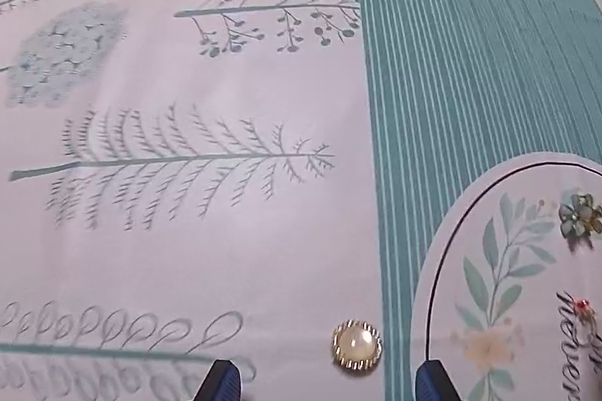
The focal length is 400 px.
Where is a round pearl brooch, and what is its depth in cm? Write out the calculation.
Position in the image: (357, 346)
Edges: (356, 320), (356, 372)
Apparent size = 372 - 320 = 52 px
Physical size: about 2.0 cm
Distance from the camera = focal length * physical size / apparent size = 400 * 2.0 / 52 = 15.4 cm
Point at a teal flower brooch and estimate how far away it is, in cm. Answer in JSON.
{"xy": [583, 219], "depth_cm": 18.1}
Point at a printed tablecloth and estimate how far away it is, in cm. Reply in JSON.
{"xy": [144, 240], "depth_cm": 15.3}
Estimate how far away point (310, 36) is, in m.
0.189
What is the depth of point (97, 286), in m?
0.145
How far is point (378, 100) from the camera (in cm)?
18.2
